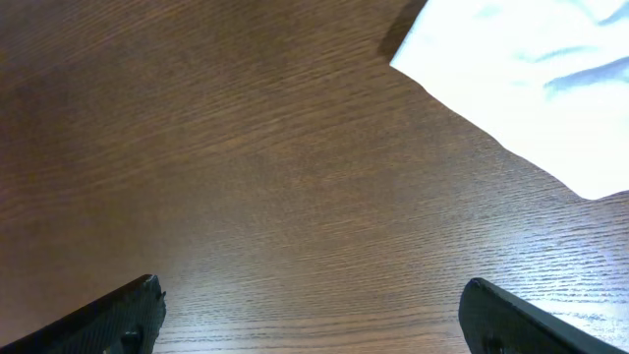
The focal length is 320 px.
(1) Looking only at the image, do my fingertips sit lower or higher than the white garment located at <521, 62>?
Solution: lower
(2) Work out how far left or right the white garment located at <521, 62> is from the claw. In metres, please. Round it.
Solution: right by 0.11m
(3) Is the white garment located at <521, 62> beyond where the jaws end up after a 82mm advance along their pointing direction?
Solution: yes
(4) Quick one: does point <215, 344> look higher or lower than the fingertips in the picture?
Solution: lower
